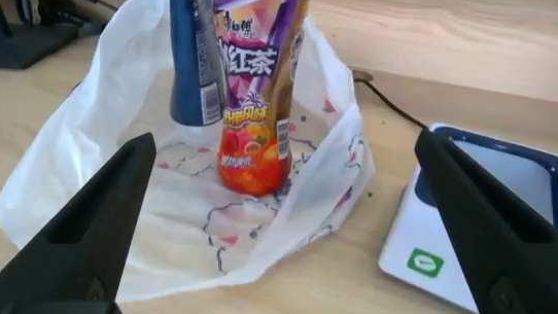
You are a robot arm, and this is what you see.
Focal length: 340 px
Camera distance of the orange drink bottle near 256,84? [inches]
The depth is 9.4 in.
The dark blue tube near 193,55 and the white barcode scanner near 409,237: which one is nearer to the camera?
The white barcode scanner is closest.
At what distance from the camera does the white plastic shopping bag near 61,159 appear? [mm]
Its depth is about 247 mm.
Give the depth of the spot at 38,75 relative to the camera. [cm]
48.0 cm or so.
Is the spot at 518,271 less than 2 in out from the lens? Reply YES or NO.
NO
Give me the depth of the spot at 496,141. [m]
0.273 m from the camera.
